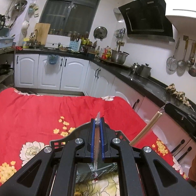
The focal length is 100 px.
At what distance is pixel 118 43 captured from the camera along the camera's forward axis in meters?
1.74

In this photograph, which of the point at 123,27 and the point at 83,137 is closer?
the point at 83,137

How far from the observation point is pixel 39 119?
33.3 centimetres

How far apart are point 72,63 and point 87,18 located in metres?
1.22

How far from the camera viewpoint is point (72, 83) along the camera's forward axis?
1649mm

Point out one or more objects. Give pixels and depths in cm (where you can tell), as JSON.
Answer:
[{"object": "black kitchen counter", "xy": [151, 86]}, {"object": "clear wrapper", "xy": [145, 127]}, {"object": "red floral cloth", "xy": [31, 111], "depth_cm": 34.9}, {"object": "clear plastic sleeve", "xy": [97, 140]}]

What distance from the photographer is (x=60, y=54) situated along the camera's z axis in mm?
1329

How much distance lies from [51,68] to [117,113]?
4.338 feet

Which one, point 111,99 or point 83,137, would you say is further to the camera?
point 111,99

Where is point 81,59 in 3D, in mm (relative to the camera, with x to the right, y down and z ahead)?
(-269, -618, 1486)

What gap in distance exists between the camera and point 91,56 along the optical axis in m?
1.74

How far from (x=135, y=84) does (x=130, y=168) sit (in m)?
0.64

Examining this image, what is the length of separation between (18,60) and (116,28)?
2.04 metres

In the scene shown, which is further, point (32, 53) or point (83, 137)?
point (32, 53)

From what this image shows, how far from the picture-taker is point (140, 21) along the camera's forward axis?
963mm

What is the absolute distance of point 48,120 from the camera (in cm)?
34.3

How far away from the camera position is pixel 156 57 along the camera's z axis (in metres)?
1.01

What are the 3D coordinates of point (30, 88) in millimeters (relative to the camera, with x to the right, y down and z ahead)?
(-1154, -166, 1406)
